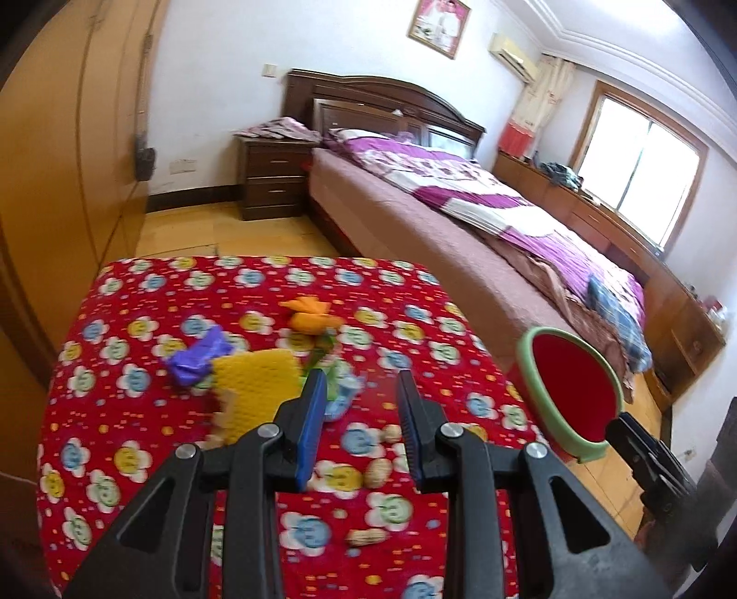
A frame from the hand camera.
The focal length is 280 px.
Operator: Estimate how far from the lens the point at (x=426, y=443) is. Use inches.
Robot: approximately 2.9 inches
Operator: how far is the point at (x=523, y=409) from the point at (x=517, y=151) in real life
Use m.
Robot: approximately 3.443 meters
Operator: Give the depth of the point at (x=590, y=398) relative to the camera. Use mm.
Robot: approximately 385 millimeters
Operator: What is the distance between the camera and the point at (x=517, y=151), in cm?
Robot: approximately 264.2 centimeters
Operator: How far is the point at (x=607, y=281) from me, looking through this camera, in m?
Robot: approximately 1.088 meters
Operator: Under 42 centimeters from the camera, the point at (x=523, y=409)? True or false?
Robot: true
